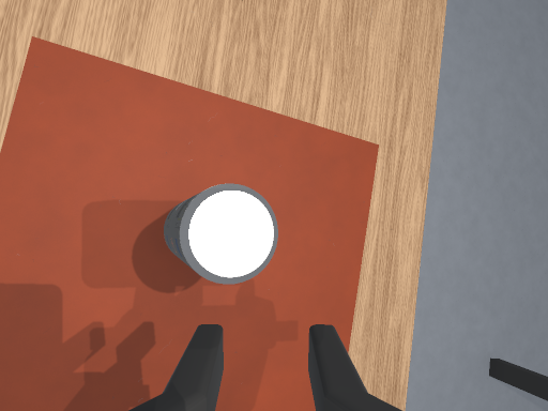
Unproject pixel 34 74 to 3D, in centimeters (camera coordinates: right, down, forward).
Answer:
(-18.2, -10.0, 27.9)

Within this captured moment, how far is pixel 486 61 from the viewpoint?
1561 millimetres

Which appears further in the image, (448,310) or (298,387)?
(448,310)

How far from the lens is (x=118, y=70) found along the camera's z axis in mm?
300

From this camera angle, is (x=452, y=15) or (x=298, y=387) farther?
(x=452, y=15)

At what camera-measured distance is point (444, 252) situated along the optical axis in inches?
56.31

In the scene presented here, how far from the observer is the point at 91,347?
0.928 ft

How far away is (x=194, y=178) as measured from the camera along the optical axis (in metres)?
0.317

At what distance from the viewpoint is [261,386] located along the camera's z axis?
0.328 metres

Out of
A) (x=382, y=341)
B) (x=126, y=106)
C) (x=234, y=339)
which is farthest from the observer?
(x=382, y=341)

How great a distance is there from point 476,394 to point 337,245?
1495 mm

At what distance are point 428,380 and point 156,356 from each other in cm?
137.6

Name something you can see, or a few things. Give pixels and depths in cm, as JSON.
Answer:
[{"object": "can", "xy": [223, 233], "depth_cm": 18.7}]

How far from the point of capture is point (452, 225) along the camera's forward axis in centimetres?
145.0

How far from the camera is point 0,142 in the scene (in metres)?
0.270

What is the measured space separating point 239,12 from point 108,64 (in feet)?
0.420

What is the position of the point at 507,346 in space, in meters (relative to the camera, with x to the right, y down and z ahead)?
(0.972, 0.585, 1.521)

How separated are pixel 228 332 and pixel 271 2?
0.309 metres
